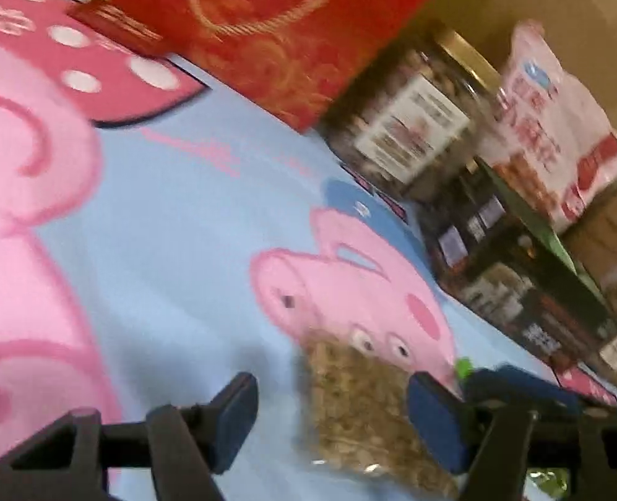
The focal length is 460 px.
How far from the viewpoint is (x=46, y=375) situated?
4.77 inches

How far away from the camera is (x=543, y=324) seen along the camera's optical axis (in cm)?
36.3

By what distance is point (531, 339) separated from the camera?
374mm

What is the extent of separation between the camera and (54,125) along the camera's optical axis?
0.19 m

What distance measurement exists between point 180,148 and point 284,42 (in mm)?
145

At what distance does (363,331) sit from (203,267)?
9.3 centimetres

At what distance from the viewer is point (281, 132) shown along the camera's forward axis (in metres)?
0.36

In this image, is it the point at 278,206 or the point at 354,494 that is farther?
the point at 278,206

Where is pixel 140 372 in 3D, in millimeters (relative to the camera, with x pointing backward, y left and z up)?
(-144, 57, -40)

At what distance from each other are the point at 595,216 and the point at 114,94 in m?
0.58

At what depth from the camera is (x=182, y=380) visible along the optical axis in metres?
0.15

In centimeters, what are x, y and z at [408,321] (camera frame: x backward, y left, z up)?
(-27.9, -6.1, -4.4)

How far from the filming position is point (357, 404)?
18.5cm

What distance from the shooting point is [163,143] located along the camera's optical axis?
0.24 m

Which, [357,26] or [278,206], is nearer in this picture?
[278,206]

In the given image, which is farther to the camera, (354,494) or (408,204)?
(408,204)

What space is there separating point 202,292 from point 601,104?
1.703 ft

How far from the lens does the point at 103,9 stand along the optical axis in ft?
0.97

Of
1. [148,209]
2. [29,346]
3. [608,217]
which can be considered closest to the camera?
[29,346]

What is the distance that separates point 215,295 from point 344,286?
0.09 metres

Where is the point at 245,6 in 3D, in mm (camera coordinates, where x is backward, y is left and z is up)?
(-314, 50, 185)

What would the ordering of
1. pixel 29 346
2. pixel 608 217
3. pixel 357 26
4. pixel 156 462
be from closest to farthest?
pixel 156 462 → pixel 29 346 → pixel 357 26 → pixel 608 217

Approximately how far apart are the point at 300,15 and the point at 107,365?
0.29 metres
